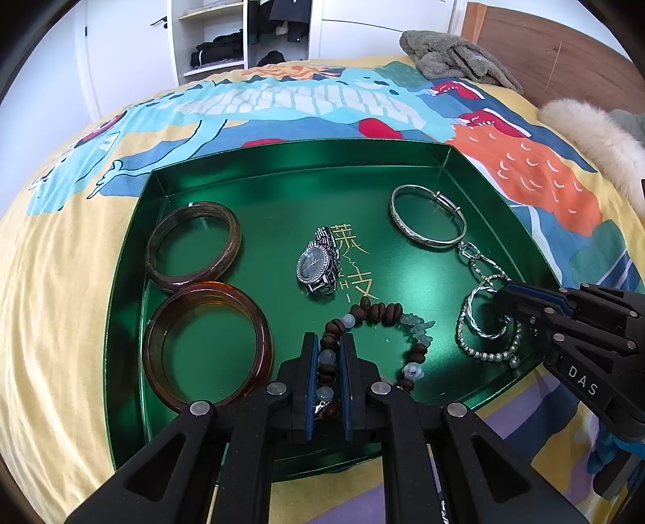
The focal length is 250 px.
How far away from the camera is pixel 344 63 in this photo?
25.26 inches

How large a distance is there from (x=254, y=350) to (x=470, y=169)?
0.248 meters

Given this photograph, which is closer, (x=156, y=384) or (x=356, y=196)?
(x=156, y=384)

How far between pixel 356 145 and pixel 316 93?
0.826ft

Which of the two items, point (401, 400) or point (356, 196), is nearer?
point (401, 400)

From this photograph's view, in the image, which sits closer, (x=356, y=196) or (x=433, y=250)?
(x=433, y=250)

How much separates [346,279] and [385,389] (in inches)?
3.35

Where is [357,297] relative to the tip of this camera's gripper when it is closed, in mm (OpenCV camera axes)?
(18, -21, 18)

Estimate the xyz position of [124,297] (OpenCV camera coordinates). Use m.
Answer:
(-0.120, 0.013, 0.110)

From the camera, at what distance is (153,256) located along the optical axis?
141 millimetres

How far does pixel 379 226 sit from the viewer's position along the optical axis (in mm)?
182

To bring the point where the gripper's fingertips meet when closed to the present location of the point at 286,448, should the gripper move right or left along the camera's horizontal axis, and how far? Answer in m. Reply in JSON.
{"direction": "left", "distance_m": 0.020}

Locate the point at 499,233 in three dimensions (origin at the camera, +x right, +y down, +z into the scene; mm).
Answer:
(157, -38, 187)

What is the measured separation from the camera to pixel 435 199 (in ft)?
0.680

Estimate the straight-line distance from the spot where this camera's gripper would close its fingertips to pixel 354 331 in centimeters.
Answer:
1.6

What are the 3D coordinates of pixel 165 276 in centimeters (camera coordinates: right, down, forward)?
(-10.2, 0.1, 13.2)

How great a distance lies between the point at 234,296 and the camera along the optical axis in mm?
126

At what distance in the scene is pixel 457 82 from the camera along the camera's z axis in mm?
397

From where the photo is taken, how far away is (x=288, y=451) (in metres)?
0.097

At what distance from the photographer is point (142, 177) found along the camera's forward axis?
20.3 cm

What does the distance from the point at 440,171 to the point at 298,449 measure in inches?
10.98

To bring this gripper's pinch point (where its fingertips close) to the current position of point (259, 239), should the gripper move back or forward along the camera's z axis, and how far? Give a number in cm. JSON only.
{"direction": "forward", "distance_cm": 3.6}

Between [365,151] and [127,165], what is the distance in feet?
0.976

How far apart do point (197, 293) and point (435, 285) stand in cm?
15.0

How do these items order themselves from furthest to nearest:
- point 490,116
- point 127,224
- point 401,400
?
1. point 490,116
2. point 127,224
3. point 401,400

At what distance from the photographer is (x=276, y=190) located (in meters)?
0.194

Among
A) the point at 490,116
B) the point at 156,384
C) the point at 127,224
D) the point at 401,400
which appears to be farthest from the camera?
the point at 490,116
